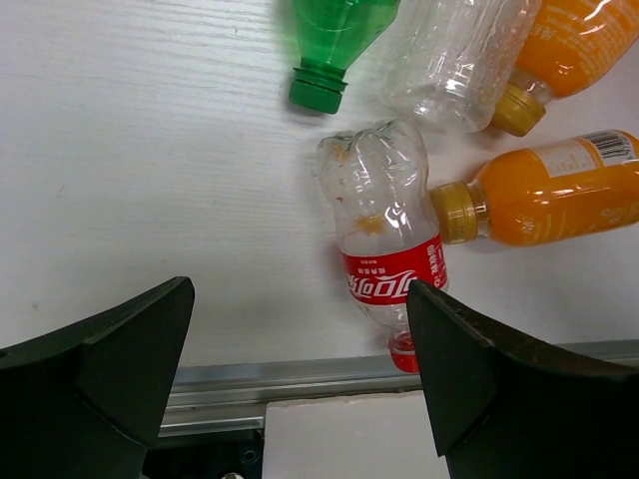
To retreat from the orange bottle located at (569, 189), should a gripper at the image's centre head left or right in the picture?
Left
To get the orange bottle located at (569, 189) out of the picture by the shortest sideways route, do I slide it right or left?
Right
